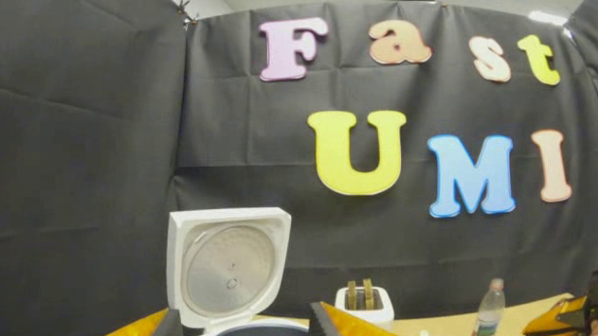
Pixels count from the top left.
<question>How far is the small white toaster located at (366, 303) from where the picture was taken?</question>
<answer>26.2 in</answer>
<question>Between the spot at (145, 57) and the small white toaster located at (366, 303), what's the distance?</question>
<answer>49.9 in</answer>
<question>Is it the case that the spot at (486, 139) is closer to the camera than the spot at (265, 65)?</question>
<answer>yes</answer>
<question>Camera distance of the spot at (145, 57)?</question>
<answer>41.7 in</answer>
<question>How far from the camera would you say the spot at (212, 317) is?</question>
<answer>20.3 in</answer>
